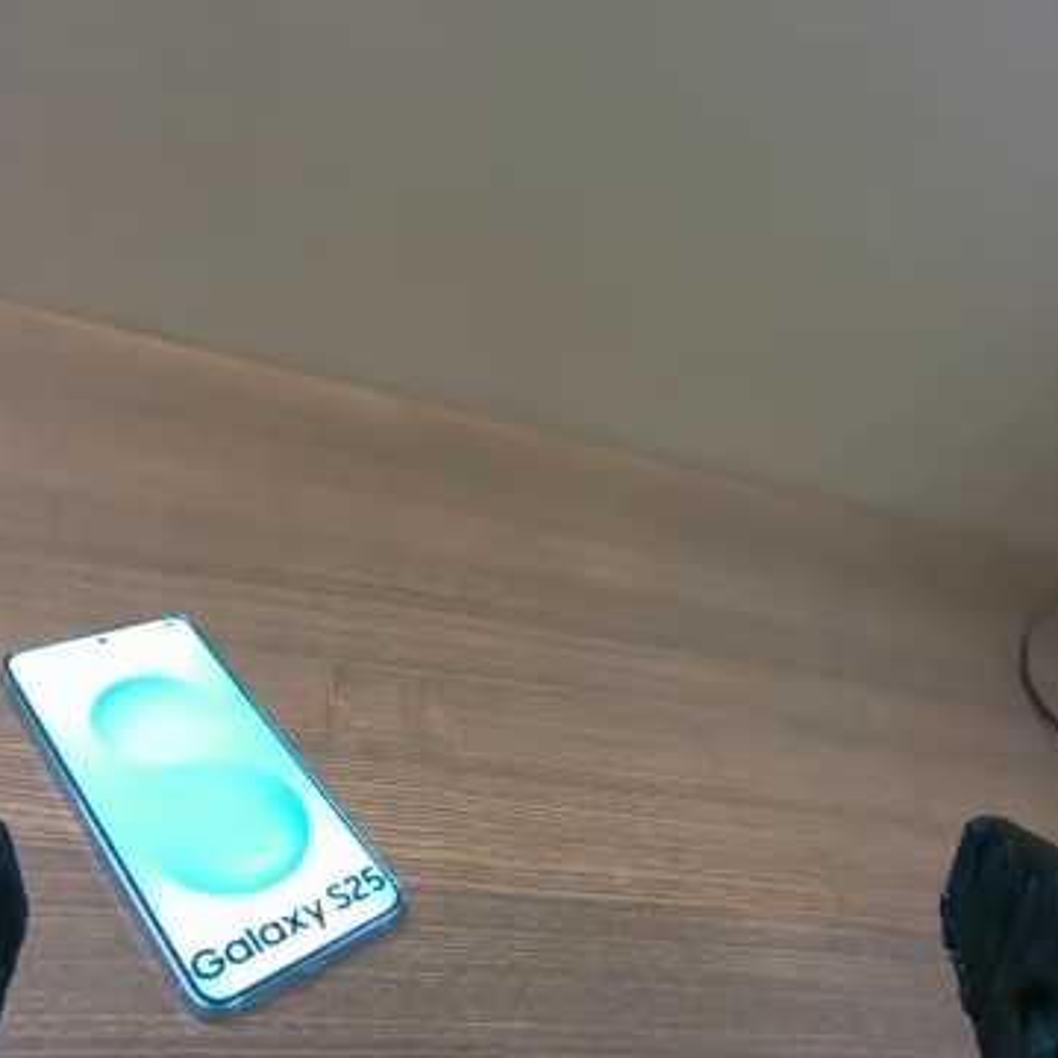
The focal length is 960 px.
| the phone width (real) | 68 millimeters. |
